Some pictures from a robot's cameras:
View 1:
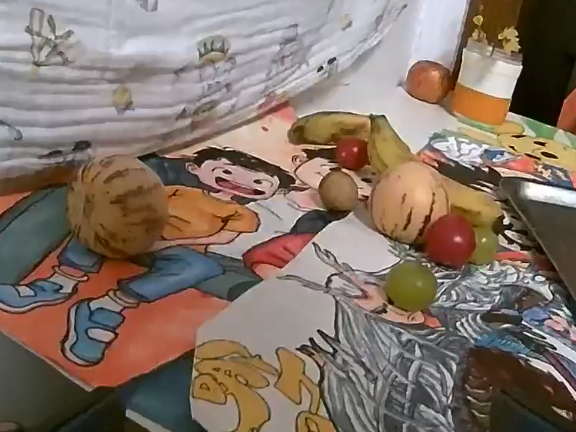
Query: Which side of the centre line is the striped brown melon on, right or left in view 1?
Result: right
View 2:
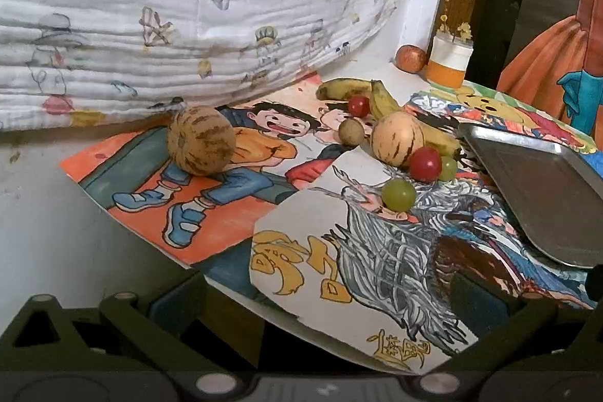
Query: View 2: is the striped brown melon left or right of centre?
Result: left
